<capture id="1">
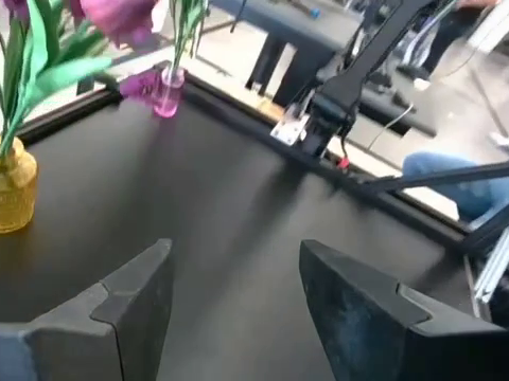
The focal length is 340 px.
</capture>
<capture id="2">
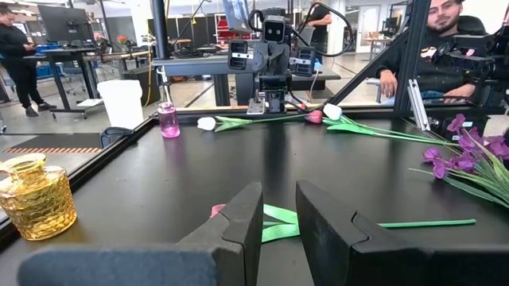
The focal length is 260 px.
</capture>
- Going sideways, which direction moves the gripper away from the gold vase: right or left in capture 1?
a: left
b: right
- b: right
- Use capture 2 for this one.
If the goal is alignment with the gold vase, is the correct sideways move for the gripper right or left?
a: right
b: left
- b: left
